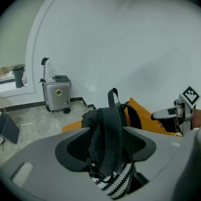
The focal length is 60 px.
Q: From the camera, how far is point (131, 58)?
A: The depth is 549 millimeters.
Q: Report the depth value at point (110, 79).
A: Around 837 millimeters.
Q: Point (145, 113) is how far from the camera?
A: Approximately 421 millimeters.
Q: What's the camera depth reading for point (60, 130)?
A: Roughly 735 millimeters from the viewpoint.
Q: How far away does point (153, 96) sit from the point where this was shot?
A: That's 459 millimeters.
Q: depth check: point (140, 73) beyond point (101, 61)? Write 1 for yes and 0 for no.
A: 0
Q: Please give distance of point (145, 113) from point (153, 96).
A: Roughly 223 millimeters.
